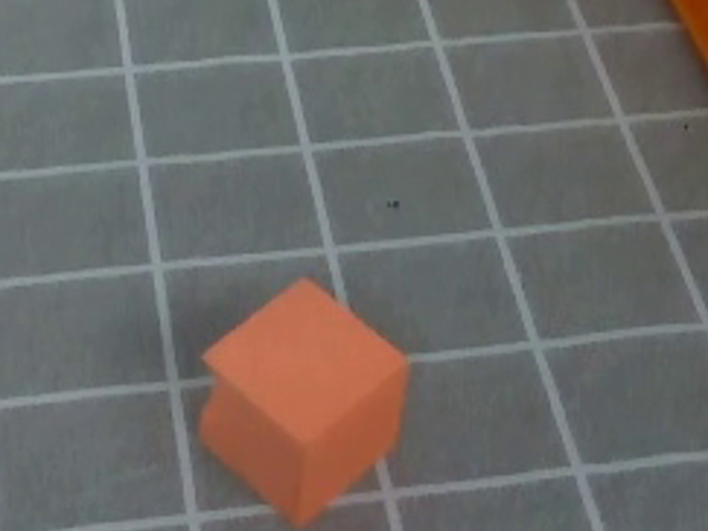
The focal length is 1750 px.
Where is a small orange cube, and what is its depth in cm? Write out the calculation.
Pixel: (304, 412)
Edge pixels: (230, 469), (368, 331)
Span in the image = √((368 − 230)² + (469 − 331)²) = 195 px
Physical span ≈ 5.1 cm
Depth = focal length × physical span / span in the image = 1750 × 5.1 / 195 = 45.8 cm
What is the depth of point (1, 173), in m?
0.523
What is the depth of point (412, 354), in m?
0.480
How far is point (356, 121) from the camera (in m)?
0.545
